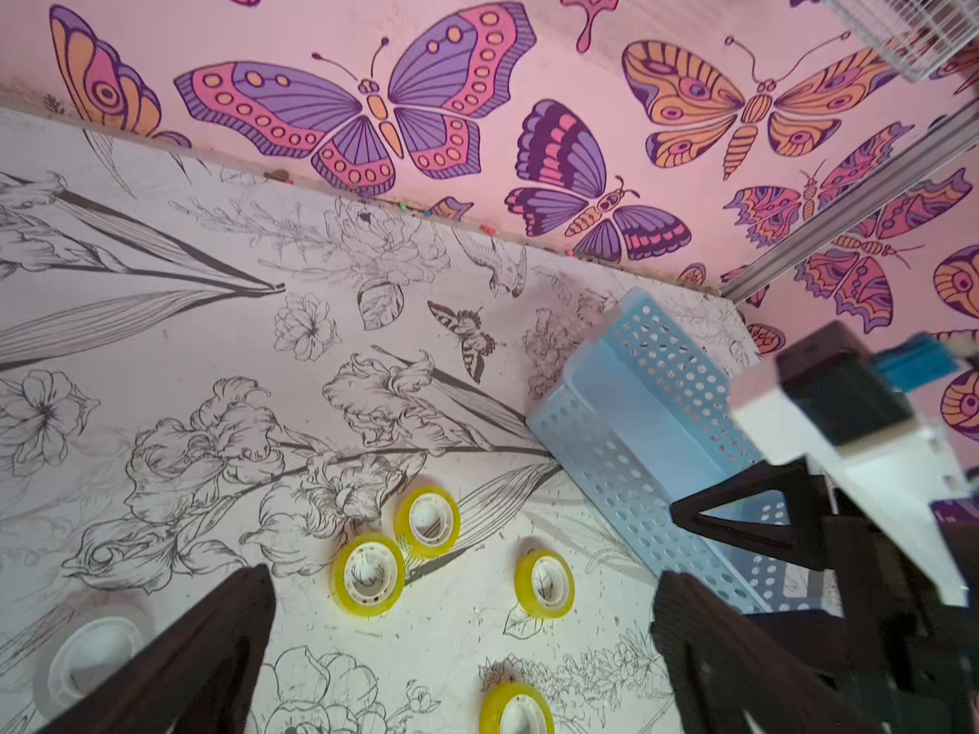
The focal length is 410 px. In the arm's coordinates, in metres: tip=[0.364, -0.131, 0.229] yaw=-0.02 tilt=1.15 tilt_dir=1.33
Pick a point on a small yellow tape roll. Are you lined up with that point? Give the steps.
Small yellow tape roll: at (369, 561)
Where the gripper would land if lowered vertically: (315, 647)
Offset right in the picture: about 0.028 m
Offset up in the picture: about 0.049 m
Picture right, in the arm's axes = (cos(yaw), sin(yaw)) = (cos(-0.02), sin(-0.02)) = (1.000, -0.020)
Picture up, in the arm's axes = (-sin(yaw), cos(yaw)) = (0.020, 1.000)
Move = offset right * picture right + offset up * picture up = 0.028 * (1.000, -0.020) + 0.049 * (0.020, 1.000) = (0.029, 0.048) m
New position = tip + move = (0.364, -0.131) + (0.029, 0.048) = (0.393, -0.083) m
Length of the move = sqrt(0.029^2 + 0.048^2) = 0.056 m
Lined up (within 0.02 m)? 0.056 >= 0.02, so no
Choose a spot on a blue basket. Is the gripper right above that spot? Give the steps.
Blue basket: at (634, 424)
Where the gripper would land if lowered vertically: (315, 647)
Offset right in the picture: about 0.318 m
Offset up in the picture: about 0.209 m
Picture right, in the arm's axes = (cos(yaw), sin(yaw)) = (cos(-0.02), sin(-0.02)) = (1.000, -0.020)
Picture up, in the arm's axes = (-sin(yaw), cos(yaw)) = (0.020, 1.000)
Move = offset right * picture right + offset up * picture up = 0.318 * (1.000, -0.020) + 0.209 * (0.020, 1.000) = (0.322, 0.203) m
New position = tip + move = (0.364, -0.131) + (0.322, 0.203) = (0.686, 0.072) m
Length of the move = sqrt(0.322^2 + 0.203^2) = 0.381 m
Lined up (within 0.02 m)? 0.381 >= 0.02, so no
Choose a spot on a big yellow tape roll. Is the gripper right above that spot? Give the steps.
Big yellow tape roll: at (516, 709)
Where the gripper would land if lowered vertically: (315, 647)
Offset right in the picture: about 0.142 m
Offset up in the picture: about -0.032 m
Picture right, in the arm's axes = (cos(yaw), sin(yaw)) = (cos(-0.02), sin(-0.02)) = (1.000, -0.020)
Picture up, in the arm's axes = (-sin(yaw), cos(yaw)) = (0.020, 1.000)
Move = offset right * picture right + offset up * picture up = 0.142 * (1.000, -0.020) + (-0.032) * (0.020, 1.000) = (0.141, -0.035) m
New position = tip + move = (0.364, -0.131) + (0.141, -0.035) = (0.505, -0.166) m
Length of the move = sqrt(0.141^2 + (-0.035)^2) = 0.145 m
Lined up (within 0.02 m)? 0.145 >= 0.02, so no
